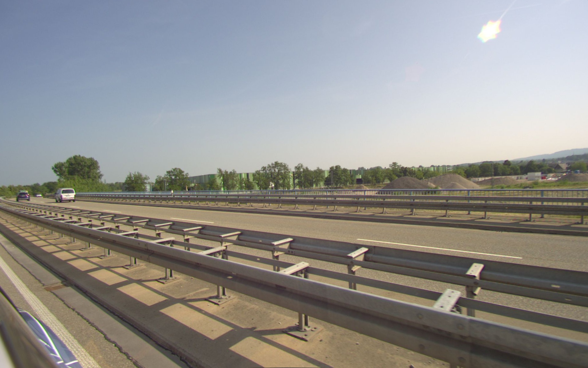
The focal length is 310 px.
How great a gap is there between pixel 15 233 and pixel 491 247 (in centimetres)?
1491

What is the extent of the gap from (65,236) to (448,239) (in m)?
11.4

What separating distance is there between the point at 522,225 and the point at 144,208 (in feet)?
81.7

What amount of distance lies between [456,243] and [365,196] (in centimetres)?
644

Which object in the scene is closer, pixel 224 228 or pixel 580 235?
pixel 580 235

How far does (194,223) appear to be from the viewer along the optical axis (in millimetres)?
14350

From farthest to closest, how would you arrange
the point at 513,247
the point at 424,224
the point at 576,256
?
the point at 424,224 → the point at 513,247 → the point at 576,256

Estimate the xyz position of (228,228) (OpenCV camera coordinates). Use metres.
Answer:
(-2.40, 1.76, 12.01)

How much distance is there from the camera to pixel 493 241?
8.47 meters

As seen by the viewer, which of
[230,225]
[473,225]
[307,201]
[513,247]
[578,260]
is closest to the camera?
[578,260]

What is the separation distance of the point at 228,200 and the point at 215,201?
1449 mm

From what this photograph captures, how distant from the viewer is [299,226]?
12289mm

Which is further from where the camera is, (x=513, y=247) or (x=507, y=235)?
(x=507, y=235)

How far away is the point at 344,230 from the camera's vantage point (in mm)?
10945

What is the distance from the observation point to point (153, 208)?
2621 centimetres

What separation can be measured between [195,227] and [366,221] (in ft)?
24.3

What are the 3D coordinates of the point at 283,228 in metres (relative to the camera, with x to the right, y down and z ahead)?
(-0.25, 1.70, 11.78)

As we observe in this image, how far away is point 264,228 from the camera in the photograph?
477 inches

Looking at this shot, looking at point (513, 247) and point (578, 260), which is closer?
point (578, 260)

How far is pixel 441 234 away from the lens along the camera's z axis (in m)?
9.68

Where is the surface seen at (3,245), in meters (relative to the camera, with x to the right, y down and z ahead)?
(-8.14, 1.73, 8.71)

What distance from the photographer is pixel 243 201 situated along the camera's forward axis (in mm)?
20220

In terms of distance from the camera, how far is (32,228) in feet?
37.9
